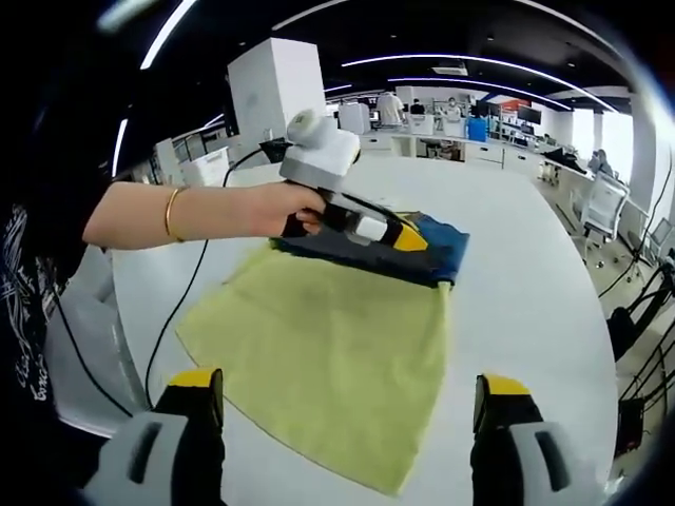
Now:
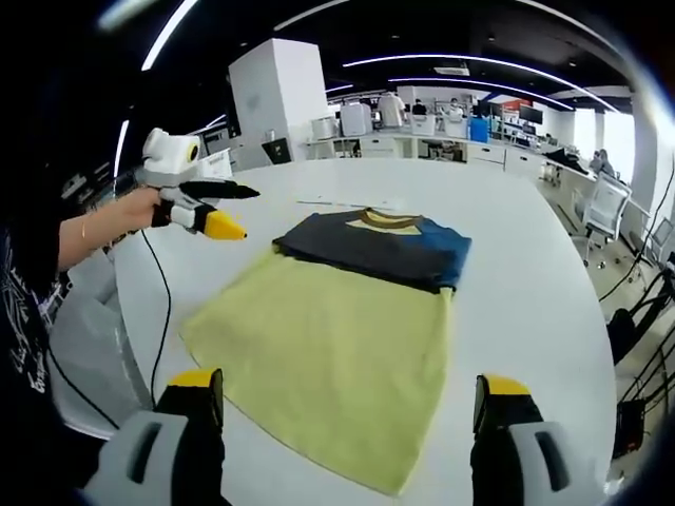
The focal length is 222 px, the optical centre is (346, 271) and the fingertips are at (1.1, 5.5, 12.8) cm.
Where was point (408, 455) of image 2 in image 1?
[407, 453]
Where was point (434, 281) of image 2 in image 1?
[431, 276]
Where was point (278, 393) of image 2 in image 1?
[275, 390]
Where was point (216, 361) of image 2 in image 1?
[213, 358]
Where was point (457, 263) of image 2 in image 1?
[455, 257]
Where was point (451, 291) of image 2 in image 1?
[449, 285]
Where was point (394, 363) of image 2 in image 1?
[392, 357]
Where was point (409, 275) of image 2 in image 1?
[406, 270]
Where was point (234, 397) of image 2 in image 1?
[233, 397]
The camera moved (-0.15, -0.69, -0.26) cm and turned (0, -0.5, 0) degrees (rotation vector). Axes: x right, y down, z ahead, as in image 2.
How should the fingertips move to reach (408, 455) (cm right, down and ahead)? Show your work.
Match in image 1: (407, 453)
Lens distortion: too large to triangulate
Depth by eye ~ 13.1 cm
Right of the camera ~ 5.1 cm
Down from the camera ~ 15.2 cm
Offset = (right, down, depth) - fingertips = (5.1, 15.2, 13.1) - (1.1, 5.5, 12.8) = (4.0, 9.7, 0.3) cm
Between the fingers? no
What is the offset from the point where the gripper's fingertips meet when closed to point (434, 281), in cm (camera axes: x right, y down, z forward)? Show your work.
Match in image 1: (431, 276)
Lens distortion: small
Without the rotation = (431, 276) rotated by (0, 0.5, 0) degrees = (433, 276)
Disparity in y = 276 - 281 = -5 px, too small to triangulate
Depth by eye ~ 27.7 cm
Right of the camera ~ 11.5 cm
Down from the camera ~ 1.4 cm
Offset = (right, down, depth) - fingertips = (11.5, 1.4, 27.7) - (1.1, 5.5, 12.8) = (10.4, -4.1, 14.9) cm
Between the fingers? no
